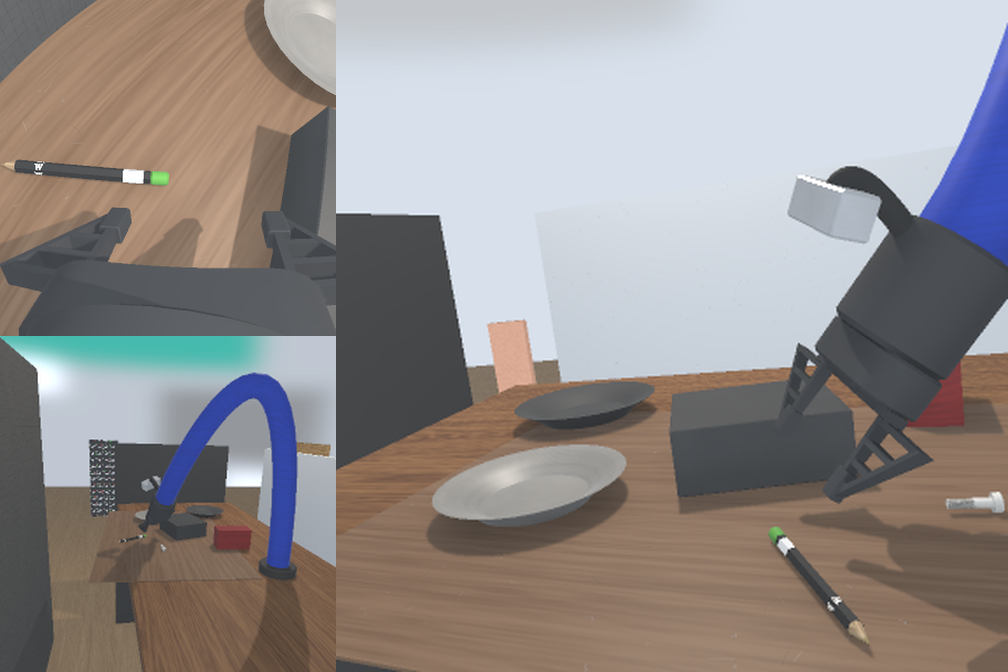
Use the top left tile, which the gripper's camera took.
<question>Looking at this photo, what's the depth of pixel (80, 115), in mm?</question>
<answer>~179 mm</answer>
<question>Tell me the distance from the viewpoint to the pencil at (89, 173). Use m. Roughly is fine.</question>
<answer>~0.16 m</answer>
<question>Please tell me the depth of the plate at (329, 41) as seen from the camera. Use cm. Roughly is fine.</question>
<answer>~22 cm</answer>
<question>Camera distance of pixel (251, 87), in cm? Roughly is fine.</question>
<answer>~20 cm</answer>
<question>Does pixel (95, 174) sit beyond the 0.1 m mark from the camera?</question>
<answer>Yep</answer>
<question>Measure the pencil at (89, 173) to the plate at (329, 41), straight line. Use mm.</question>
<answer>~231 mm</answer>
